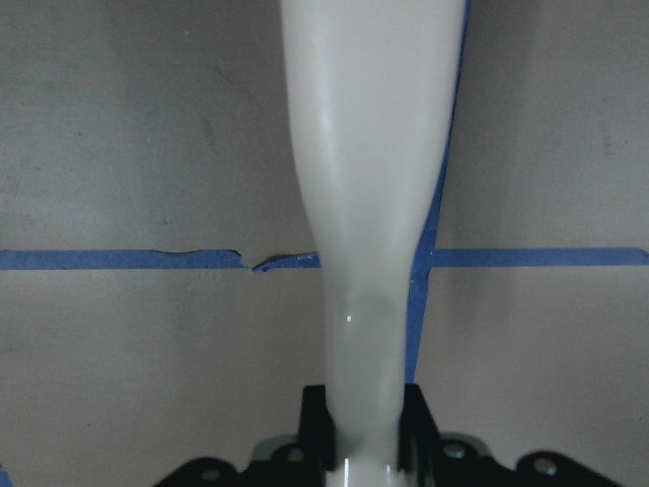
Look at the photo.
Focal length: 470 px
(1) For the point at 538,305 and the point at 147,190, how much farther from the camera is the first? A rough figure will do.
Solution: about 4cm
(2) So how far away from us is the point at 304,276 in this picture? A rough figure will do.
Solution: about 22cm
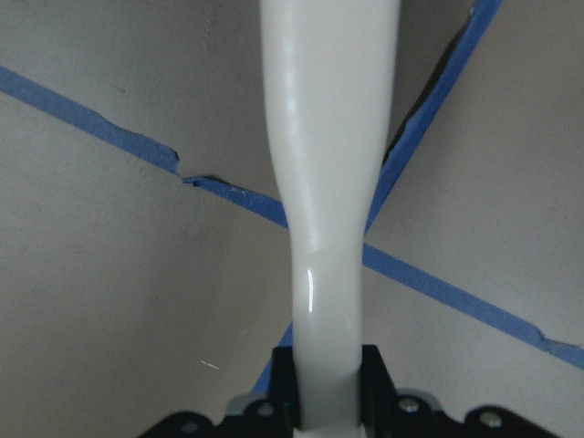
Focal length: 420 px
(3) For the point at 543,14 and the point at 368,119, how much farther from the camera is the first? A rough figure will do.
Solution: about 5cm
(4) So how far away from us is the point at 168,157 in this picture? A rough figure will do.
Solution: about 18cm
